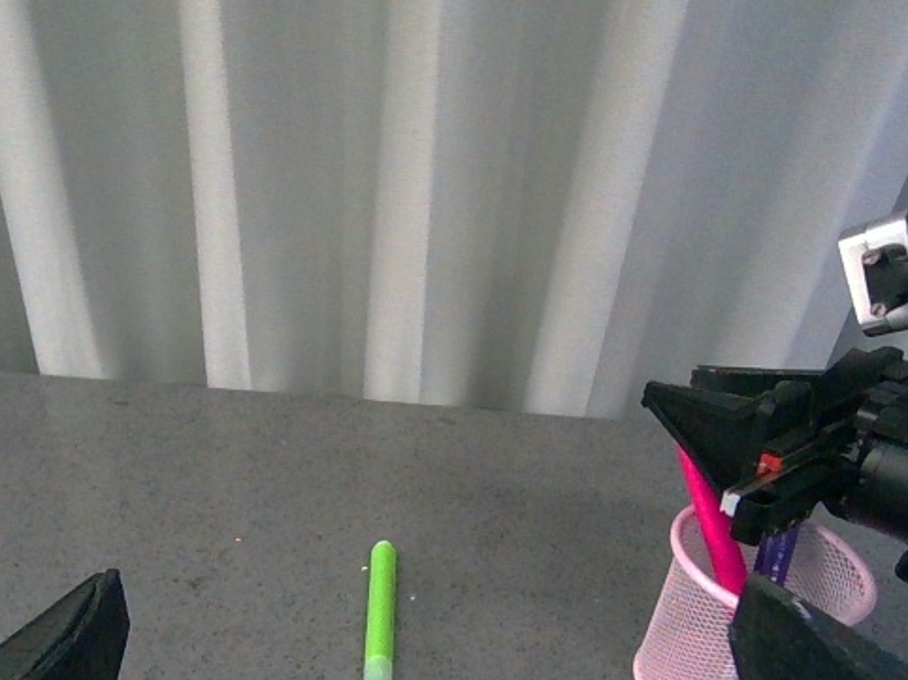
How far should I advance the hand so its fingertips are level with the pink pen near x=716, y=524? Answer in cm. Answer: The axial distance from the jaws to the pink pen near x=716, y=524 is 18.3 cm.
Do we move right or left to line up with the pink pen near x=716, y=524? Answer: To bring the tool in line with the pink pen near x=716, y=524, nudge it right.
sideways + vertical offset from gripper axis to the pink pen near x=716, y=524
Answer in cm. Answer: In the gripper's frame, pointing the fingers straight at the pink pen near x=716, y=524 calls for a shift of 14.6 cm right and 12.0 cm down.
